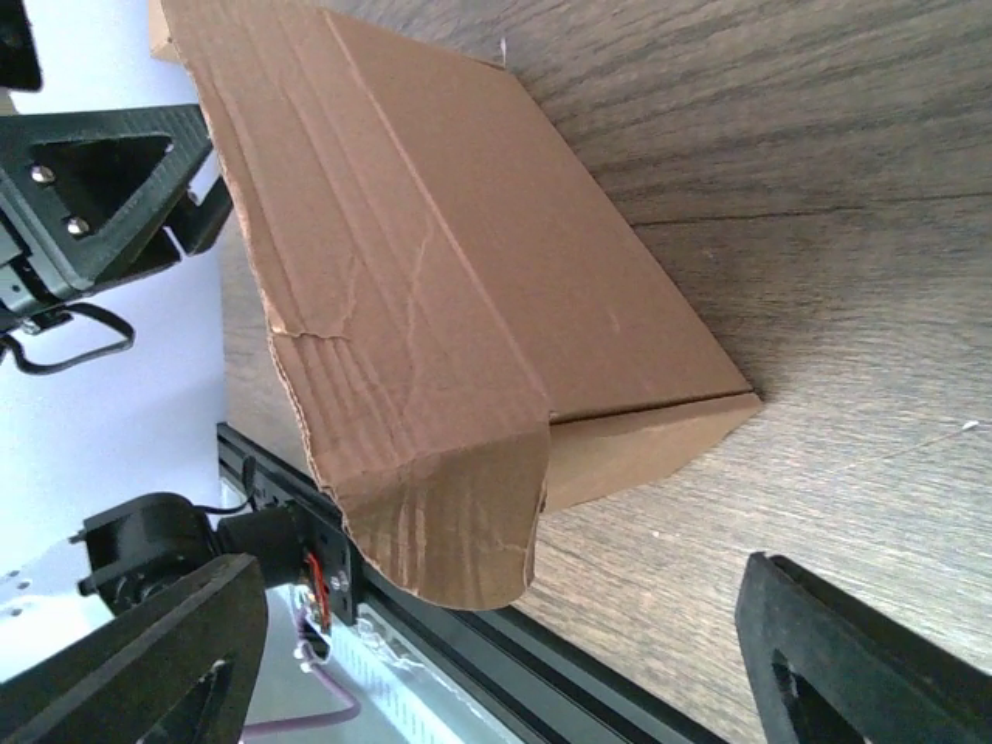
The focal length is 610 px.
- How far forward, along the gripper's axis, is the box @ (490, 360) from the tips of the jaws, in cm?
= 5.2
